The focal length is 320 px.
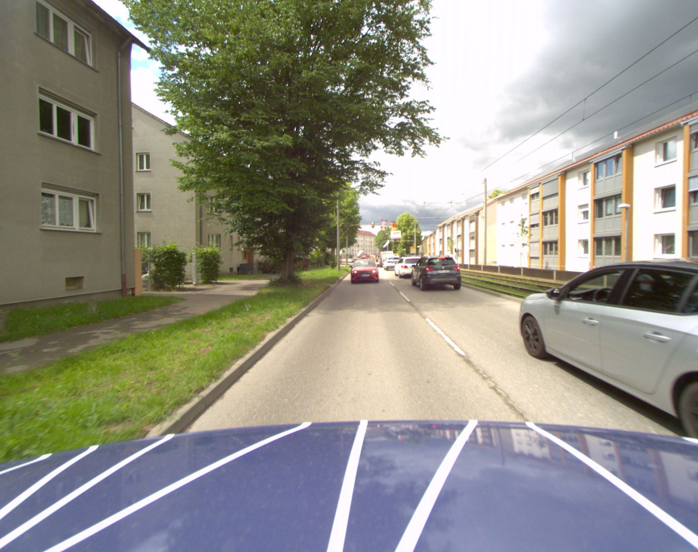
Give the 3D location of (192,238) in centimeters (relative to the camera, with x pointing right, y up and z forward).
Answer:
(-1002, 245, 2134)

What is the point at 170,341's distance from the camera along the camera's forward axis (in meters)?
6.07

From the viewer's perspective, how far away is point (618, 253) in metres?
21.7

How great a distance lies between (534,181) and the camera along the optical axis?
33.6 meters

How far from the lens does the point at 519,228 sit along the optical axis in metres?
34.1

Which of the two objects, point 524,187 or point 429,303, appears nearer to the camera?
point 429,303

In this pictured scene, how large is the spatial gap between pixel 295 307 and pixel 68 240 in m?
6.98

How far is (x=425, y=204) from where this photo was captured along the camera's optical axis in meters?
35.0

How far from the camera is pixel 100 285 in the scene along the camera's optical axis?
10.9 metres

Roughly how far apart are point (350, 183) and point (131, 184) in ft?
27.5

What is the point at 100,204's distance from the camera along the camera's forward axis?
1083 cm

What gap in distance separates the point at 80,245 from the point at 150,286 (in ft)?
15.4

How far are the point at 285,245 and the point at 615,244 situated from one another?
21.0 metres

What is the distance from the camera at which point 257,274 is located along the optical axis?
27.0 metres

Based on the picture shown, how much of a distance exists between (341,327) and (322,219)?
9.12 meters

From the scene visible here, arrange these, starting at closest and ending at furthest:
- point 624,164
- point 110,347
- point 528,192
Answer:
point 110,347 < point 624,164 < point 528,192

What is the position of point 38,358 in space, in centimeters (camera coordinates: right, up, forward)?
(-490, -130, 545)

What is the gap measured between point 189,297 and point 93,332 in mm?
6127

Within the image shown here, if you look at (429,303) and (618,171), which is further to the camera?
(618,171)

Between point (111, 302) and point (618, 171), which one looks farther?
point (618, 171)

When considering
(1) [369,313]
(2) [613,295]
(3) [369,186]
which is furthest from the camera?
(3) [369,186]

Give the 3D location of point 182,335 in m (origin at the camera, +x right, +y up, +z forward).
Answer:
(-3.26, -1.15, 6.61)

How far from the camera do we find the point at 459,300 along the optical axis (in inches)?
478
